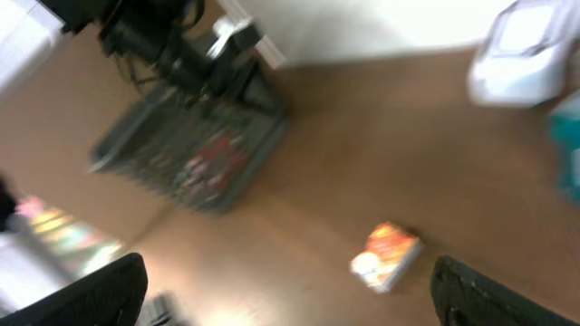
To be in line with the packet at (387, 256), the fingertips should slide 12.2 centimeters to the right.
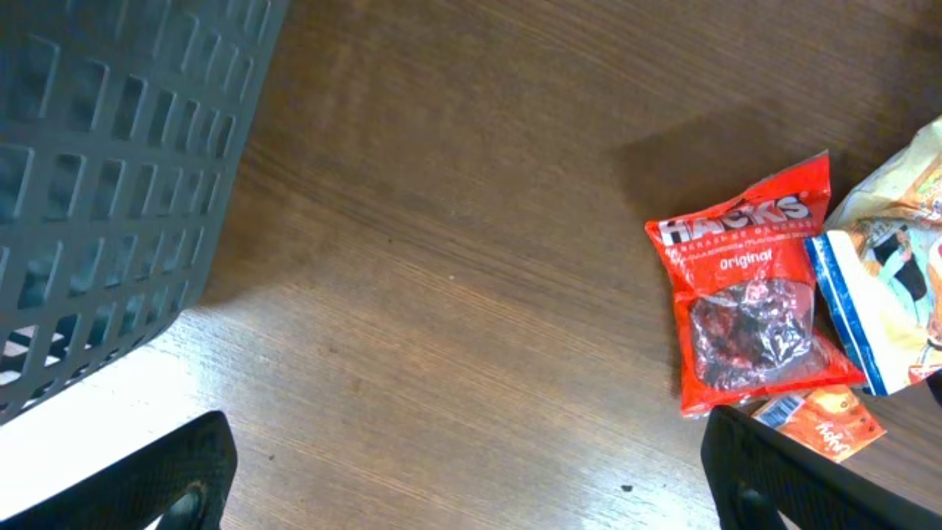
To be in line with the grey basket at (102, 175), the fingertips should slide 16.0 centimeters to the left.
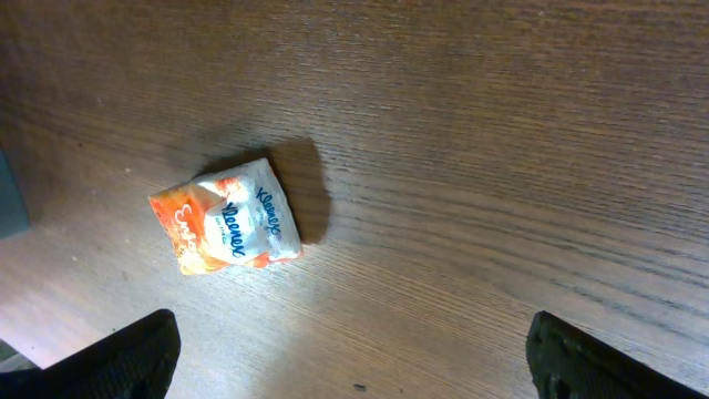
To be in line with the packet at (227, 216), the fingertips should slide 5.8 centimeters to the left.
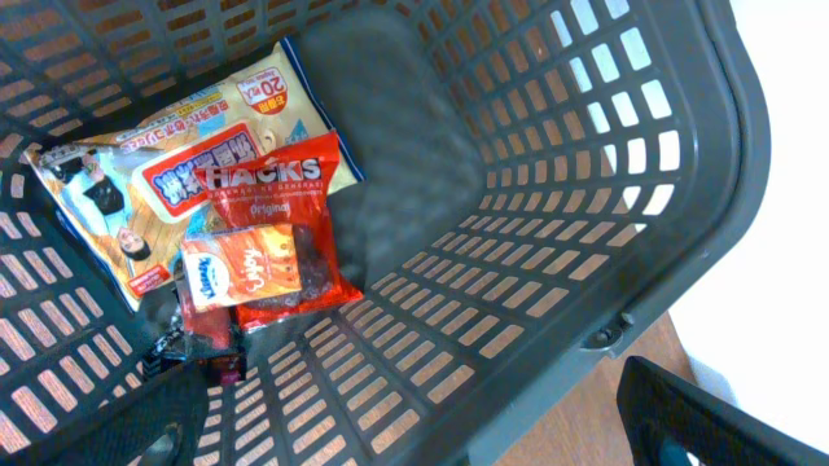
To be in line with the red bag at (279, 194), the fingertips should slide 10.9 centimeters to the left.
